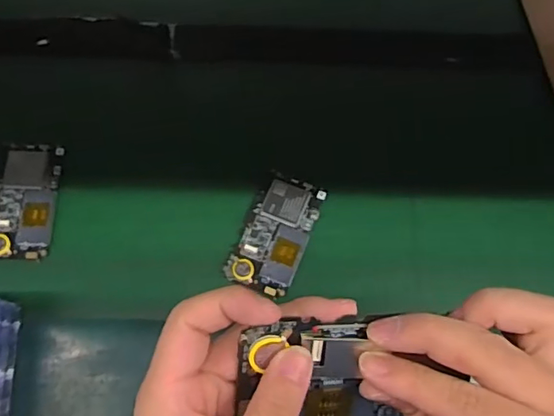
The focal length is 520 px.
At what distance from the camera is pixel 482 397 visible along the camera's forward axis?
22.3 centimetres

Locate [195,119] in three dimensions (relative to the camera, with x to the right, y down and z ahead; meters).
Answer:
(-0.107, -0.115, 0.688)

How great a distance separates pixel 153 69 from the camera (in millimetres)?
678

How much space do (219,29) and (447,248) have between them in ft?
1.245

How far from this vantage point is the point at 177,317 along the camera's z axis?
230 mm

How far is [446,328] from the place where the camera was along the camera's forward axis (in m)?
0.229

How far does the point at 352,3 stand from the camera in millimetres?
631

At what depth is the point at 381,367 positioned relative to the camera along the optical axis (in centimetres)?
23.5

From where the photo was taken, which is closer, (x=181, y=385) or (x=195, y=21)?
(x=181, y=385)

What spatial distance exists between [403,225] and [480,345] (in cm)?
31.8

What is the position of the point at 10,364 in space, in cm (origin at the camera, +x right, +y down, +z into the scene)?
(-23.7, 13.9, 45.9)

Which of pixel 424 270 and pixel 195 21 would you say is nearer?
pixel 424 270

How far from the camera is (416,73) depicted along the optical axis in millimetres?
627

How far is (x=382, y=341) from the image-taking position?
0.767 ft

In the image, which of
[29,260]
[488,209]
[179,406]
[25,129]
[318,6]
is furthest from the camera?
[25,129]

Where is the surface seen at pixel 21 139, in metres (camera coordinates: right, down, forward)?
(-0.356, -0.095, 0.735)

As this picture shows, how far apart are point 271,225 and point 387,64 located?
0.261m

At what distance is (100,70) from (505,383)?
0.626 meters

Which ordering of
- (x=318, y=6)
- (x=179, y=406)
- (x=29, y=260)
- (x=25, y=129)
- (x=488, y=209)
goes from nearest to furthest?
(x=179, y=406) → (x=29, y=260) → (x=488, y=209) → (x=318, y=6) → (x=25, y=129)

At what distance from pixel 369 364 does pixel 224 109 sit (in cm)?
50.4

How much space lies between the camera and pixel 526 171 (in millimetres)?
585

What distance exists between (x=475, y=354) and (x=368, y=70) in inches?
18.99

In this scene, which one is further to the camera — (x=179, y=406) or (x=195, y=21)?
(x=195, y=21)
